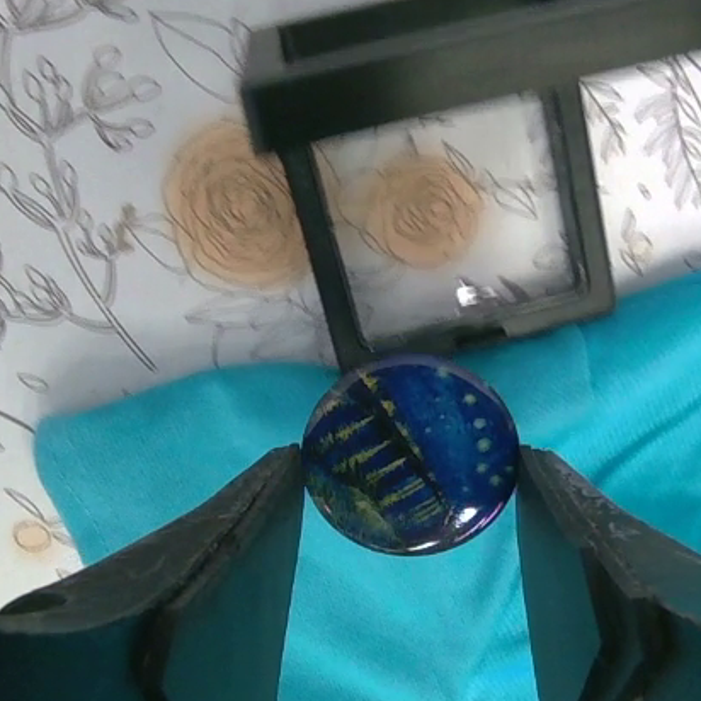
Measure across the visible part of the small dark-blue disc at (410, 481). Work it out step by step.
True span ≈ 3.9 cm
Edge pixels: (410, 356), (410, 553)
Apparent span = 553 − 356 = 197 px
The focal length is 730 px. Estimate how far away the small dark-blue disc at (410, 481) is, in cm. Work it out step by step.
Distance from the camera = focal length × true span / apparent span = 730 × 3.9 / 197 = 14.5 cm
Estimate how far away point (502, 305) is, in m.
0.184
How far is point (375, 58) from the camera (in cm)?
10.4
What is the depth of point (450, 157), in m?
0.173
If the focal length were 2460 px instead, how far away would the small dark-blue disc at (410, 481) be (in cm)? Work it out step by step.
Distance from the camera = focal length × true span / apparent span = 2460 × 3.9 / 197 = 48.7 cm
